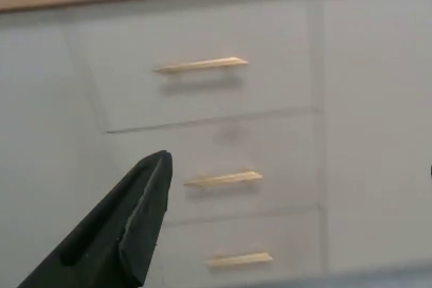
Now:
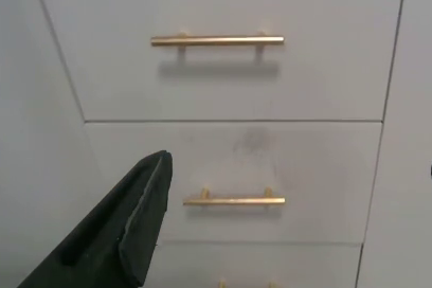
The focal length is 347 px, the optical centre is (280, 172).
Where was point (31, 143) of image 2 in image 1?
[68, 154]
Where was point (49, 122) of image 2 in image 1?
[82, 136]
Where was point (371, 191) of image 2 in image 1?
[319, 160]
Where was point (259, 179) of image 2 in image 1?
[238, 161]
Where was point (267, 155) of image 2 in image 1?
[241, 141]
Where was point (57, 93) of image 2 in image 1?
[89, 114]
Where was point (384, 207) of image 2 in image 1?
[331, 171]
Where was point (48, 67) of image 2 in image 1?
[83, 95]
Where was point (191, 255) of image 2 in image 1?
[192, 233]
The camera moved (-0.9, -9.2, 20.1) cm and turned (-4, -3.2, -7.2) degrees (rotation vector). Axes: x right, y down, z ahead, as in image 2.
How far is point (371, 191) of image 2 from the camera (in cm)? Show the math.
Same point in image 1: (319, 160)
Lens distortion: small
Without the rotation = (319, 160) rotated by (4, 3.2, 7.2) degrees = (342, 142)
Disparity in y = 142 − 191 = -49 px
Pixels from centre = 142 − 172 = -30 px
Depth = (focal length × move down − pixels from centre × move ahead) / disparity = (347 × (-9.2) − (-30) × 20.1) / (-49) = (-3192.4 − (-603)) / (-49) = -2589.4 / (-49) = 52.8 cm
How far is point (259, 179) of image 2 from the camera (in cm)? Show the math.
Same point in image 1: (238, 161)
Lens distortion: small
Without the rotation = (238, 161) rotated by (4, 3.2, 7.2) degrees = (261, 133)
Disparity in y = 133 − 179 = -46 px
Pixels from centre = 133 − 172 = -39 px
Depth = (focal length × move down − pixels from centre × move ahead) / disparity = (347 × (-9.2) − (-39) × 20.1) / (-46) = (-3192.4 − (-783.9)) / (-46) = -2408.5 / (-46) = 52.4 cm
